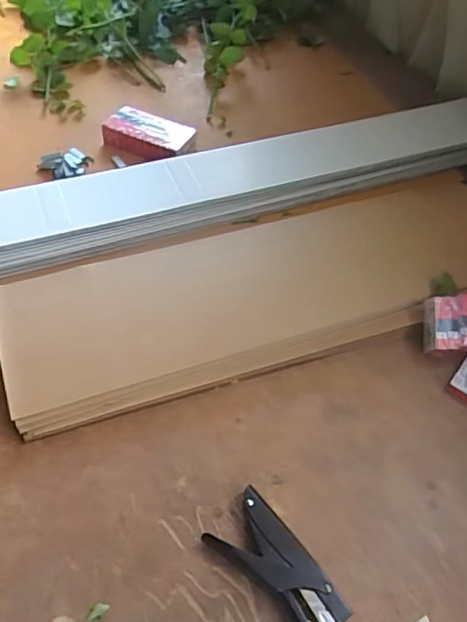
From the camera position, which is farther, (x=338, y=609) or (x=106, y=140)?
(x=106, y=140)

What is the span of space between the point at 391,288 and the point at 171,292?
30.1 centimetres

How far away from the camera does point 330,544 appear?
550 millimetres

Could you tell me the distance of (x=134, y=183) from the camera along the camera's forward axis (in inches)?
33.82

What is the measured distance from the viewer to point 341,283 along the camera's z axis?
74.0 cm

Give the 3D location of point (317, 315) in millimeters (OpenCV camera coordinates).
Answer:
(111, 7, 705)

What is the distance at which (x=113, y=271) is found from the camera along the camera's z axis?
73.7cm

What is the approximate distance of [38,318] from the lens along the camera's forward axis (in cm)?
69.2

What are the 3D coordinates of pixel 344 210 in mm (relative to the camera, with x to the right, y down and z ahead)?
(170, -154, 831)

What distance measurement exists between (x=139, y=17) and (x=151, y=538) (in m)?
1.06

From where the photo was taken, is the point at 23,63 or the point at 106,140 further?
the point at 23,63

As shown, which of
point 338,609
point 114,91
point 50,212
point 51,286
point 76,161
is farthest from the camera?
point 114,91

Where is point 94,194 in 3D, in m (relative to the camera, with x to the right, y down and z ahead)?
(-0.219, -0.182, 0.852)

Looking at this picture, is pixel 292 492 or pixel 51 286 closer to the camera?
pixel 292 492

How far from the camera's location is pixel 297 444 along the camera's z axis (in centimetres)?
61.8

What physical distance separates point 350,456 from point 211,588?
211mm

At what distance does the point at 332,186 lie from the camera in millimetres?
882

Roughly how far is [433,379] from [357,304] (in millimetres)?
137

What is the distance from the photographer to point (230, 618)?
0.50 meters

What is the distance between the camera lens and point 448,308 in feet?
2.26

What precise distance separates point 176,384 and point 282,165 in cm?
46.0

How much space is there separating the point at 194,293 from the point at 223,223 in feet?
0.54

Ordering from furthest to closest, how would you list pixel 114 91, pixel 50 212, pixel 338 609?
pixel 114 91, pixel 50 212, pixel 338 609
